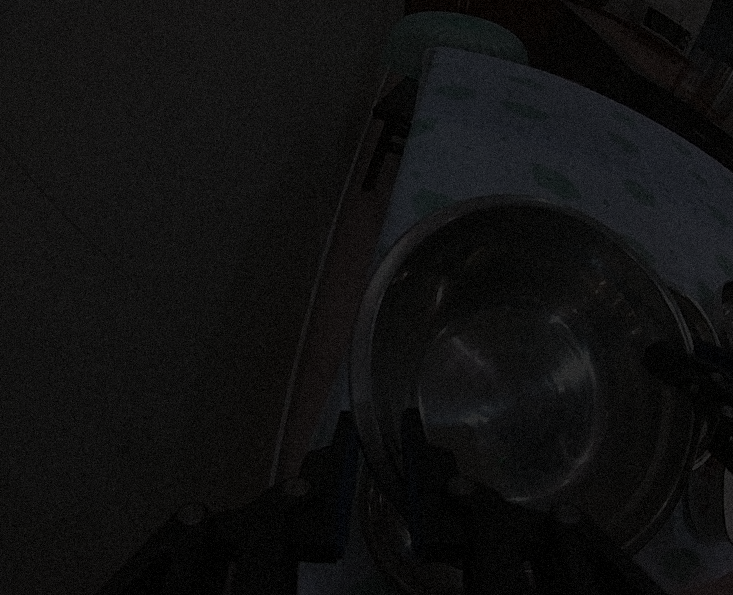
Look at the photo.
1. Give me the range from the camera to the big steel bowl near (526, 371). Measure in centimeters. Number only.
16.7
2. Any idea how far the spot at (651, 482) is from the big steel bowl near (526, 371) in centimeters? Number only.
9.6
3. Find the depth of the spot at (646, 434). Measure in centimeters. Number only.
12.8
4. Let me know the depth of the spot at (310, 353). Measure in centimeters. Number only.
108.1
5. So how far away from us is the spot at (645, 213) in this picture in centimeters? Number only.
34.3
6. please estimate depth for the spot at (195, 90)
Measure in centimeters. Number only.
33.1
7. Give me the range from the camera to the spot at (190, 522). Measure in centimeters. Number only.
5.8
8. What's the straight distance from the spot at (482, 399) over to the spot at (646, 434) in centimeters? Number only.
9.9
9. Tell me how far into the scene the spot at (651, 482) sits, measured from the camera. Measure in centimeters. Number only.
10.9
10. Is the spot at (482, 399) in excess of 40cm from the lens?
Nope.
